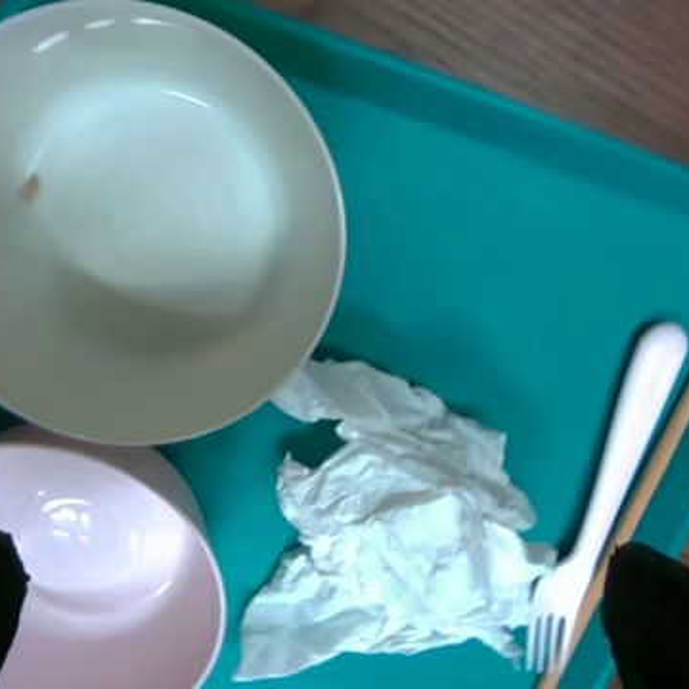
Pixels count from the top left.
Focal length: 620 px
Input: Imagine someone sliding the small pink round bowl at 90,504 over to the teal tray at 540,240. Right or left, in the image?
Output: right
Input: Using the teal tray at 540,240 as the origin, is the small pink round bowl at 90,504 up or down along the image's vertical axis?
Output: down
